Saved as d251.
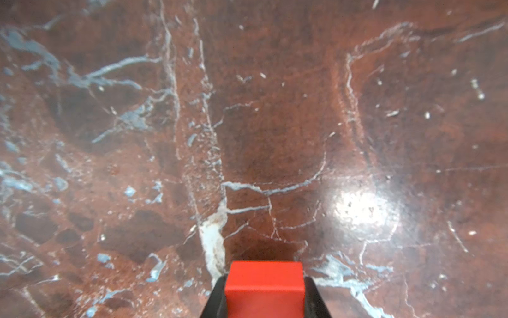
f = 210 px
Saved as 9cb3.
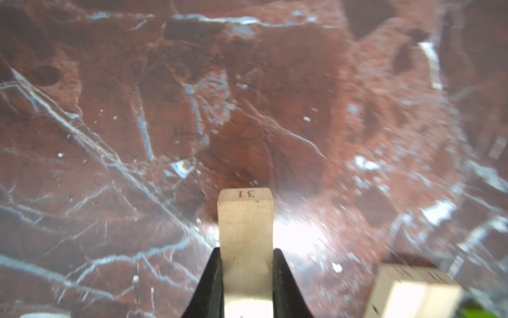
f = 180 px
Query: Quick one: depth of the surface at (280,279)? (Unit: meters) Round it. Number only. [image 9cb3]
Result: 0.07
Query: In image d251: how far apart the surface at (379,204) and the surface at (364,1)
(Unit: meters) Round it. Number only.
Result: 0.07
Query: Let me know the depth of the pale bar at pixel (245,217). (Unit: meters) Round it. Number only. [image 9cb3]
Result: 0.08
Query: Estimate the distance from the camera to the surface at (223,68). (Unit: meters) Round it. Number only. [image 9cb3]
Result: 0.10
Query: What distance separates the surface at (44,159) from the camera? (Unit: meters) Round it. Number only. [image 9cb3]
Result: 0.10
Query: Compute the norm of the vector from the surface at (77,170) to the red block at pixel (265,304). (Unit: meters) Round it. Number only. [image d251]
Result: 0.09
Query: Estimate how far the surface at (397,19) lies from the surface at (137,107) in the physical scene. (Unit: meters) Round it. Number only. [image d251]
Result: 0.10
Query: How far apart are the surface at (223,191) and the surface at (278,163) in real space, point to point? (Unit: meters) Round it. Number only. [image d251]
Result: 0.03
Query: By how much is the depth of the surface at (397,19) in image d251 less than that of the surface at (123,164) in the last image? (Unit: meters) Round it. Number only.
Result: 0.03
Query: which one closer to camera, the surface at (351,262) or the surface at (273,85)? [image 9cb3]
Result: surface at (273,85)
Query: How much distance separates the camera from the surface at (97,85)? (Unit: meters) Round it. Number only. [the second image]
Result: 0.09
